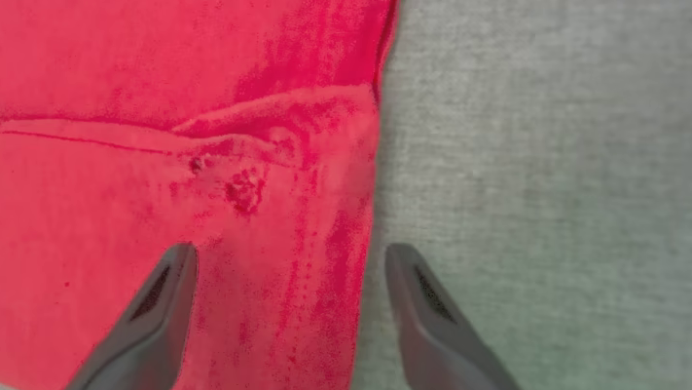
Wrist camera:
The real-world distance between point [148, 80] and the garment at pixel [53, 30] is approximately 41 millimetres.
Relative to the camera, the garment at pixel [53, 30] sits at a depth of 139 millimetres.
As the crow flies, point [535, 28] to point [355, 58] is 40 millimetres.
